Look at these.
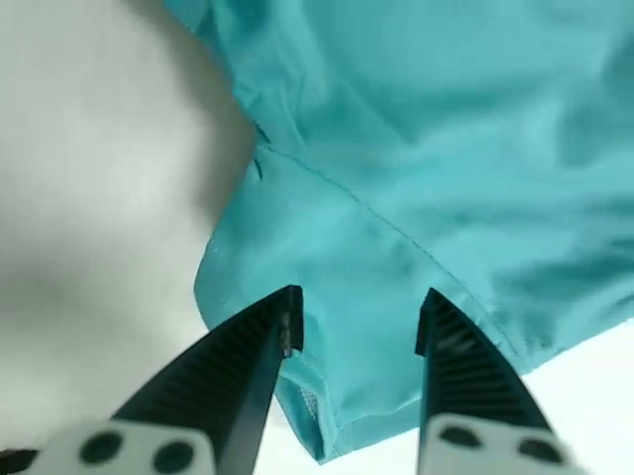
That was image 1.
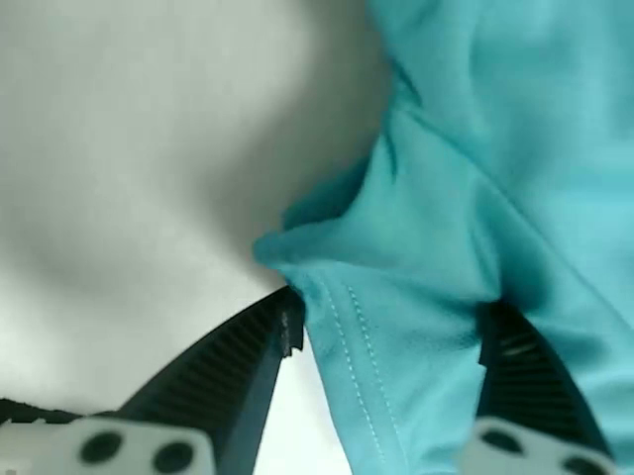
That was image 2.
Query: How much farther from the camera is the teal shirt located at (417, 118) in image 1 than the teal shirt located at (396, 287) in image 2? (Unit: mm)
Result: 47
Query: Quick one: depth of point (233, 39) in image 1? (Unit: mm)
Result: 149
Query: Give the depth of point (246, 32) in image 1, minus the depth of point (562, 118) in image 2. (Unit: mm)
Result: 57
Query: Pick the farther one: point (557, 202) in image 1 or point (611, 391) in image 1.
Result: point (611, 391) in image 1
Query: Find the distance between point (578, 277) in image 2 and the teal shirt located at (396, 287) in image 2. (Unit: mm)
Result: 43
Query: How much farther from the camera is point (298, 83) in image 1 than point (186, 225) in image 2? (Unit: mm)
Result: 51
